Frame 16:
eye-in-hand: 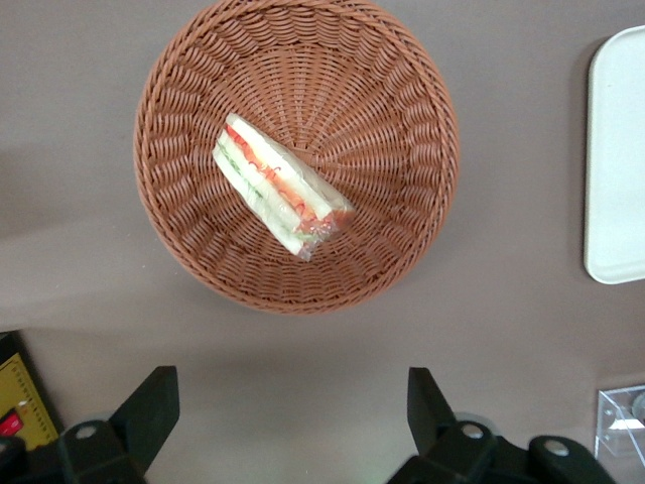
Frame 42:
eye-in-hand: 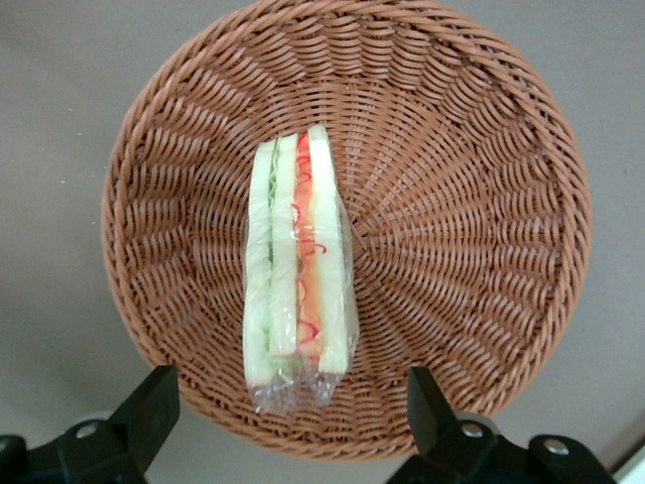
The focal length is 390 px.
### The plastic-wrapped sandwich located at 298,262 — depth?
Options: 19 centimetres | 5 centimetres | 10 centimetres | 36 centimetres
19 centimetres

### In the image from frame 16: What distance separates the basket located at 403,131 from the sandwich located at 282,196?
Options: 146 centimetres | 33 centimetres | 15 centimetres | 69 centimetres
15 centimetres

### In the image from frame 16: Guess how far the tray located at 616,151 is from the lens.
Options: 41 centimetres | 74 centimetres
41 centimetres

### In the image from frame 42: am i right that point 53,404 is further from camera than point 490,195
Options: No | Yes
Yes

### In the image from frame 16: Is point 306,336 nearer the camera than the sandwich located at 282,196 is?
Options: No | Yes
No

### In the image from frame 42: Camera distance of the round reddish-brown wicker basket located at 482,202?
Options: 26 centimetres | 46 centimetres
26 centimetres

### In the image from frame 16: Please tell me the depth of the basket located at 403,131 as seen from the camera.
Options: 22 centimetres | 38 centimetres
38 centimetres

